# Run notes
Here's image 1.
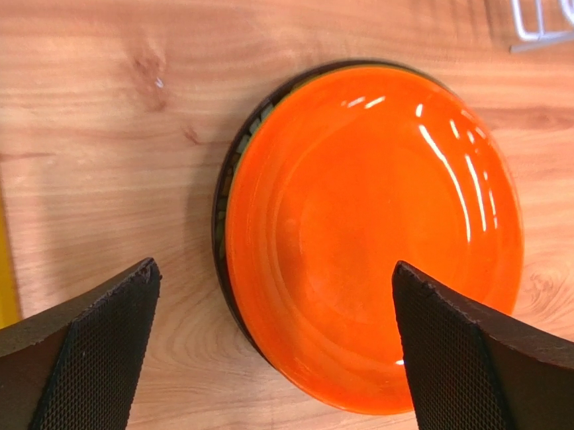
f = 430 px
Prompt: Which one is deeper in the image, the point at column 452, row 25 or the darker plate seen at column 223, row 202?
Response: the point at column 452, row 25

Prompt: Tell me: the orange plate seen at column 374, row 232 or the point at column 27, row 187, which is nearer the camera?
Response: the point at column 27, row 187

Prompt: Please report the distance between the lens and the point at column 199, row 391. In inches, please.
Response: ~7.5 inches

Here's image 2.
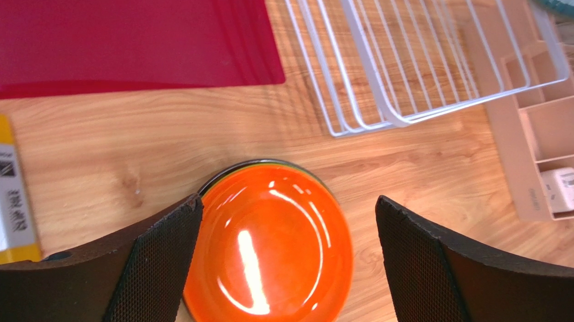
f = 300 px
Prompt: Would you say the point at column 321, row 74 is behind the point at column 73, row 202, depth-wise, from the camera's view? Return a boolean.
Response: true

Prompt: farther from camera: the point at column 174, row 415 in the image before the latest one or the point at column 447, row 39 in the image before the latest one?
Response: the point at column 447, row 39 in the image before the latest one

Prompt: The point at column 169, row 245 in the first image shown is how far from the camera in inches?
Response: ~7.4 inches

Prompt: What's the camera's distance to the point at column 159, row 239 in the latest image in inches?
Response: ~4.0 inches

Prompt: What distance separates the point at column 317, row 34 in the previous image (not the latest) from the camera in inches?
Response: ~8.5 inches

